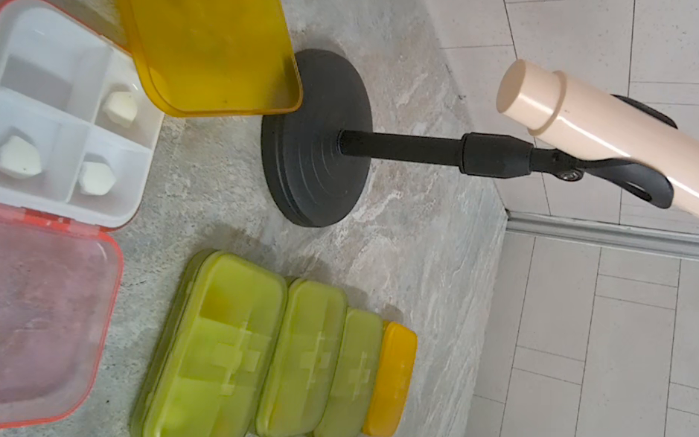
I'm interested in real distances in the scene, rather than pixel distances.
spatial distance the spot at <3, 83> to the spot at <367, 389>: 31.5 centimeters
nearest to cam (the spot at <417, 31>|the spot at <129, 245>): the spot at <129, 245>
the spot at <3, 83> depth estimate: 18.4 centimeters
depth of the spot at <24, 266>: 20.6 centimeters
front-most of the spot at <667, 313>, the spot at <367, 389>: the spot at <367, 389>
